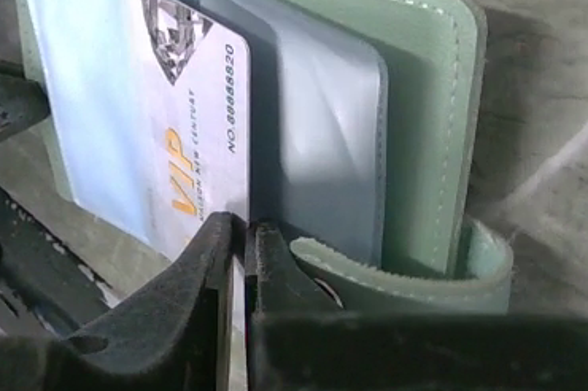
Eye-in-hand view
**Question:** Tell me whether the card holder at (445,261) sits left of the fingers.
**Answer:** Nope

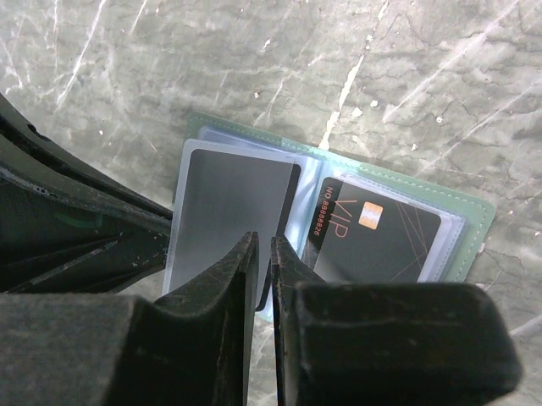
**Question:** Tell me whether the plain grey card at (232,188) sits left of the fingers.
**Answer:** Yep

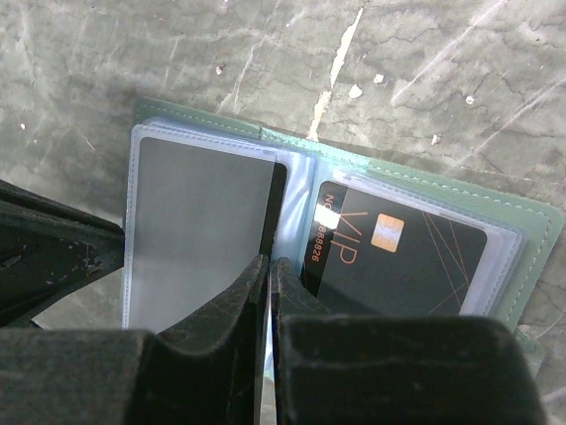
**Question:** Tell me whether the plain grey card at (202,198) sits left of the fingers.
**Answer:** Yep

